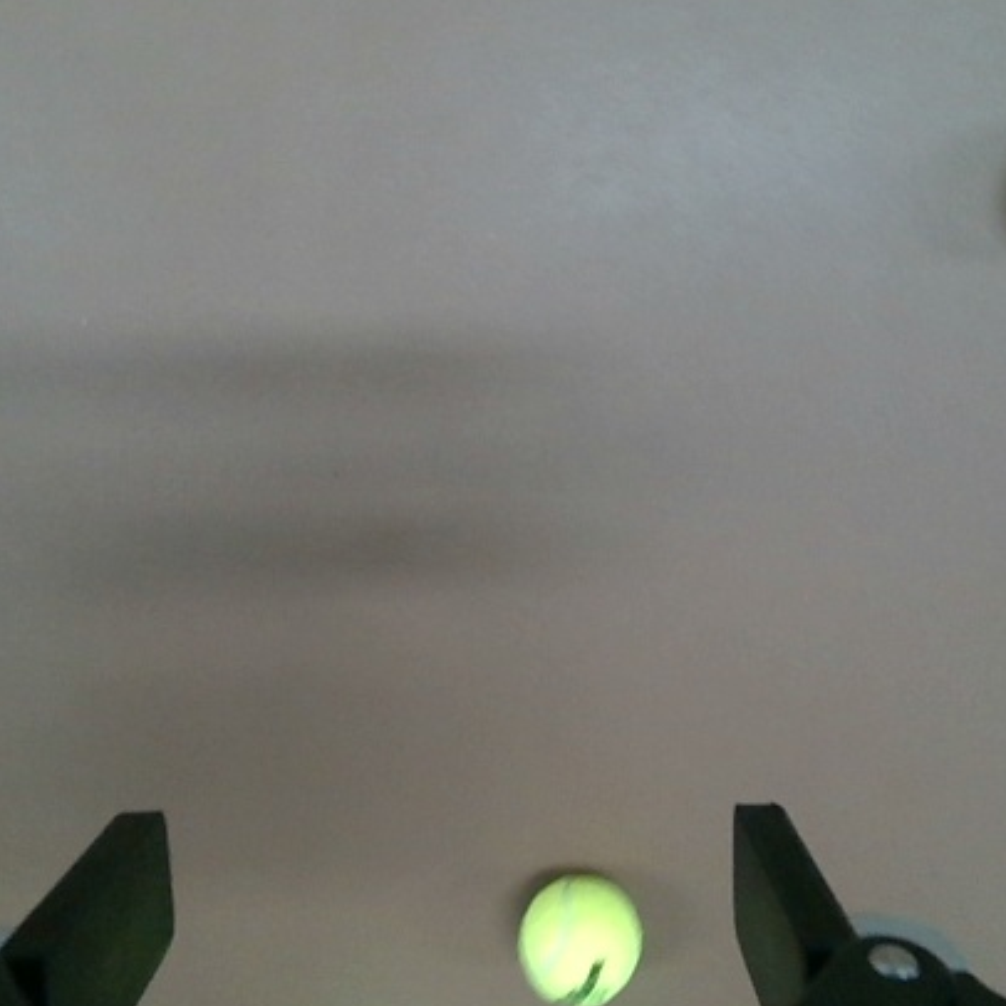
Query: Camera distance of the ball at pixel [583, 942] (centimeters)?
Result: Approx. 52.2 cm.
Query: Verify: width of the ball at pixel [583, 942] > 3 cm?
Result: Yes.
